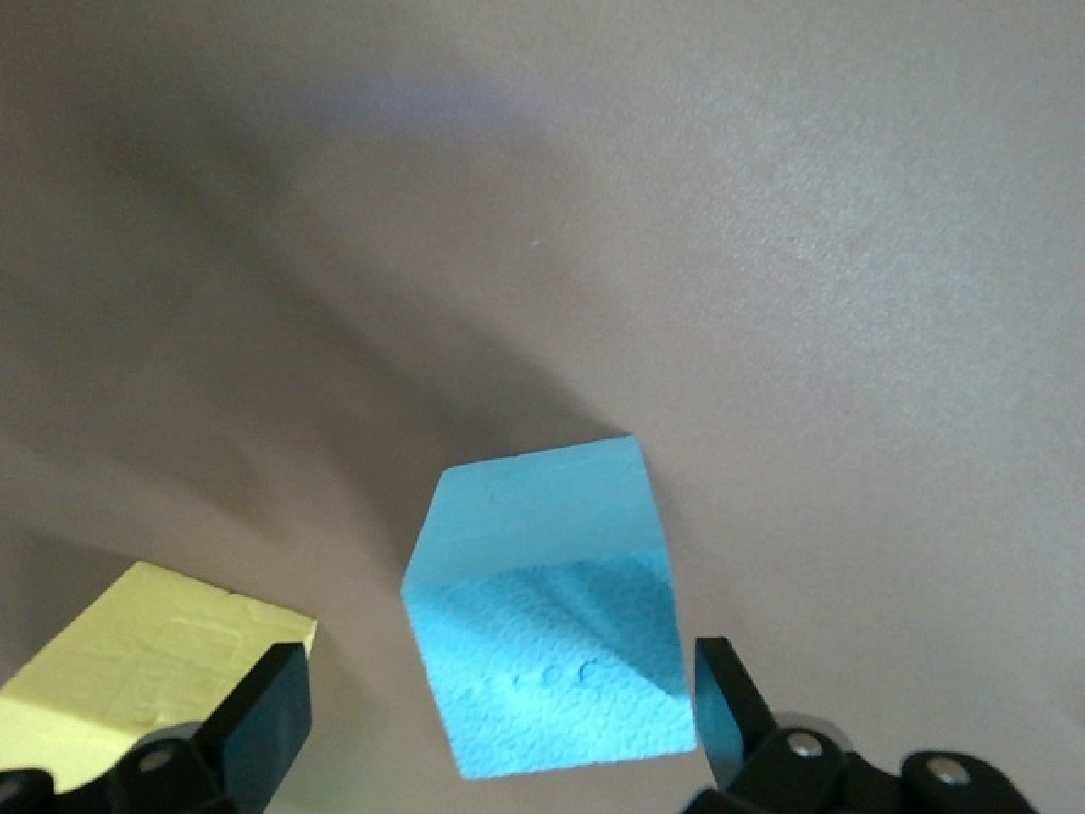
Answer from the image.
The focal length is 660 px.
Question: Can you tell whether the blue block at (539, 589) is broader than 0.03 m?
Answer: Yep

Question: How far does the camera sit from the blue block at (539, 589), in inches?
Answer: 5.5 in

